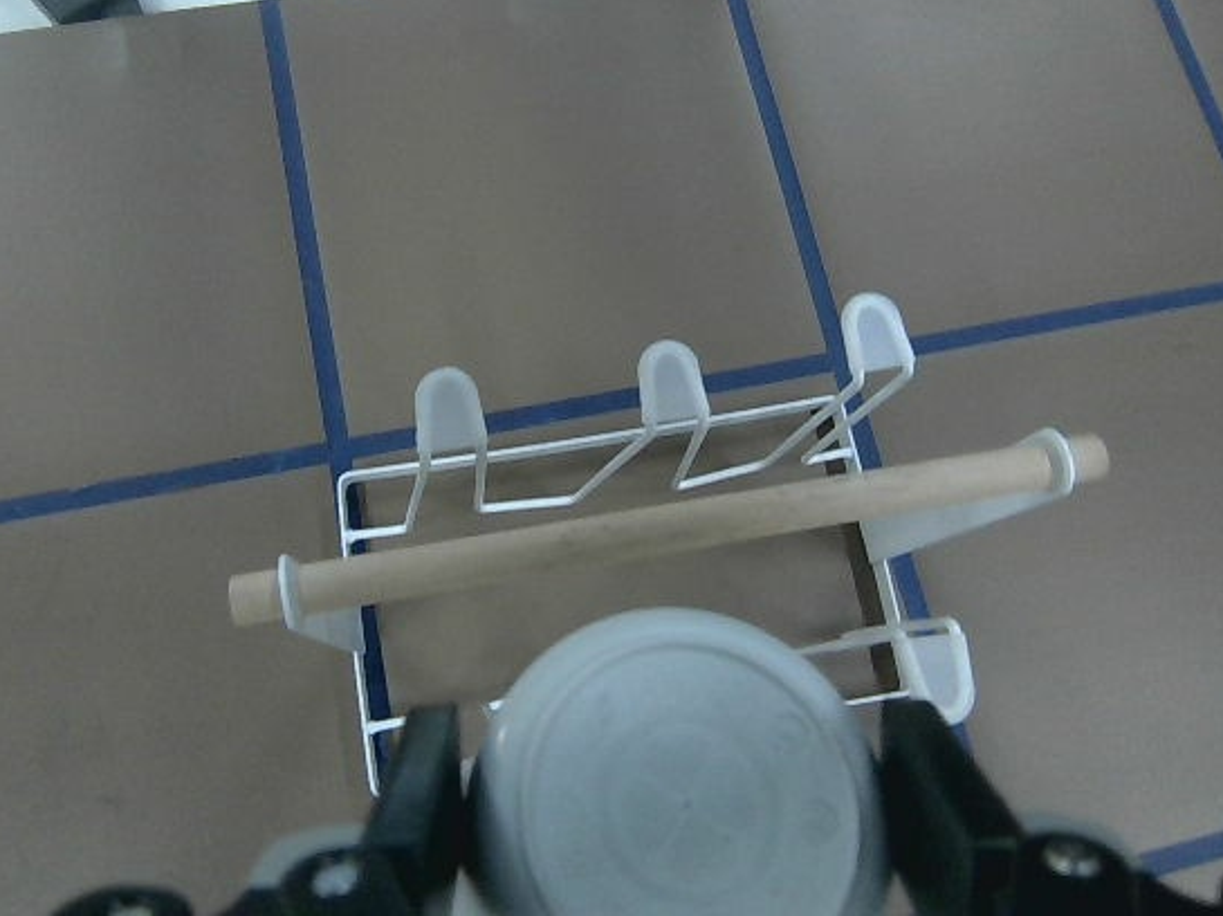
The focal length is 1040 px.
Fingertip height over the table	29.0 cm
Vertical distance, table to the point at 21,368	0.0 cm
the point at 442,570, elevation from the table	17.6 cm
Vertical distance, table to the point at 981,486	17.6 cm
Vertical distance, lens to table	45.9 cm
